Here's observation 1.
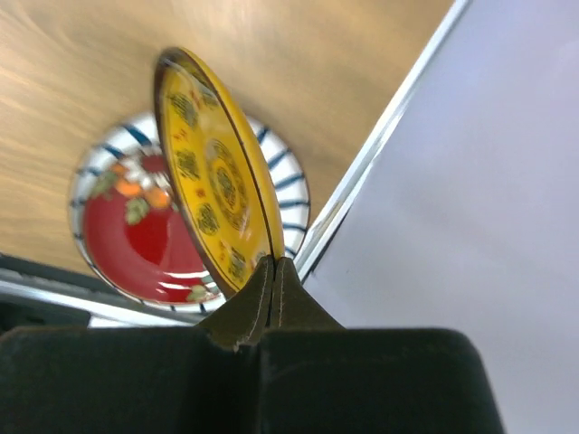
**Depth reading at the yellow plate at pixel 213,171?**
Close to 19.2cm.

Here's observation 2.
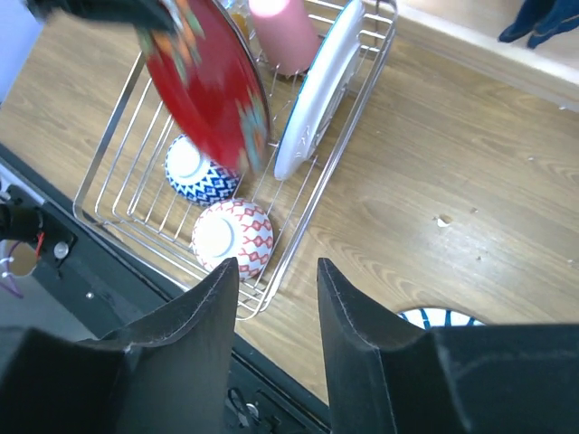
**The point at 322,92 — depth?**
31.4cm or so.

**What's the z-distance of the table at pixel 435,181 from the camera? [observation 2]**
I'd say 46.0cm.

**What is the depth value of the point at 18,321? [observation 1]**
32.3cm from the camera.

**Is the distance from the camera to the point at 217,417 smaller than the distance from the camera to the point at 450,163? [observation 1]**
Yes.

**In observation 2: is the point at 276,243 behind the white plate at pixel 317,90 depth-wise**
Yes.

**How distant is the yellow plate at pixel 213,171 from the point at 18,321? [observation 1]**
Roughly 27.5cm.

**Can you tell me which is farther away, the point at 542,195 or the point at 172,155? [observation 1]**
The point at 542,195 sits farther back.

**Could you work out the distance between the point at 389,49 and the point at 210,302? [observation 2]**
About 49.9cm.

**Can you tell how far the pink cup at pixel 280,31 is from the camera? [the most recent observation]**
The camera is 42.0cm from the pink cup at pixel 280,31.

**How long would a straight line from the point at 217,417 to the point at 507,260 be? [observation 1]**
My estimate is 25.3cm.

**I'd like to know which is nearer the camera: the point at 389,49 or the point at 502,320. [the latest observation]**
Looks like the point at 502,320.

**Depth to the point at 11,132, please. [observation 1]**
25.8cm, roughly.

